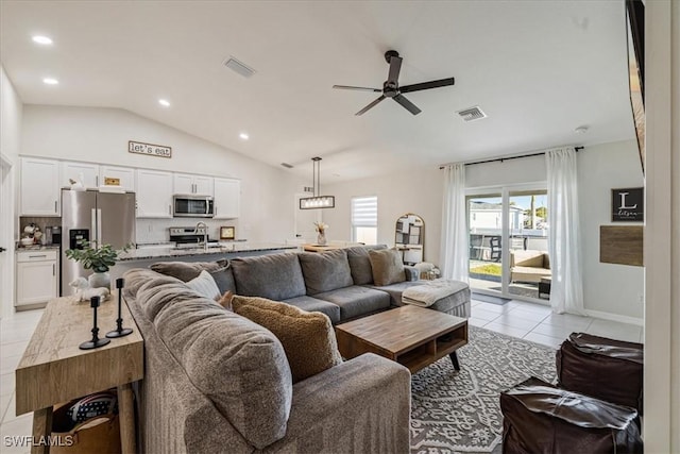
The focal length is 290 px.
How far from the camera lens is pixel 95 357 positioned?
1.17m

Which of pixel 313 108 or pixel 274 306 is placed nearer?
pixel 274 306

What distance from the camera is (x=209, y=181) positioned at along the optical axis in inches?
241

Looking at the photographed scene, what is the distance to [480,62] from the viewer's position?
2.83m

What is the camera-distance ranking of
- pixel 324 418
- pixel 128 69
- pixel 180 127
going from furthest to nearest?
pixel 180 127 > pixel 128 69 > pixel 324 418

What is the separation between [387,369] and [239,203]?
234 inches

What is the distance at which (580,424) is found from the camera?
45.0 inches

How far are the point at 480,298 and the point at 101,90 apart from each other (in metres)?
6.86

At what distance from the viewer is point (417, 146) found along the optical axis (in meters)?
4.96

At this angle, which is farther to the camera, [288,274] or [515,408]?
[288,274]

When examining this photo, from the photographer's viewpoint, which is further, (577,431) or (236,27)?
(236,27)

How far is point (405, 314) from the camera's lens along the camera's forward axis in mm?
2723

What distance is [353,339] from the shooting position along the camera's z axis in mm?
2254

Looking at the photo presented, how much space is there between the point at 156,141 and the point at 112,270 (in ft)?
11.5

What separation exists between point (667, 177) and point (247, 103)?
4560mm

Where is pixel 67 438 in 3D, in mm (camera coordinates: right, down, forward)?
(-1169, 907, 1251)

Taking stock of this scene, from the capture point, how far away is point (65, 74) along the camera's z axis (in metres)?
3.83

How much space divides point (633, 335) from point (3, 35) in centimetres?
751

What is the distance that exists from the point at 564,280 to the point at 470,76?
3.19m

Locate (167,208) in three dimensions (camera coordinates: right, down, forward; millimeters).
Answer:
(-3302, -345, 5578)

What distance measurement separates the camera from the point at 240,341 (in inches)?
34.0

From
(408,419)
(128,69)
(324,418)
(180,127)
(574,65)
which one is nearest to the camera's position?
(324,418)

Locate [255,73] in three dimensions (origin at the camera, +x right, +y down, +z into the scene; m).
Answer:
(-1.03, -1.87, 3.56)
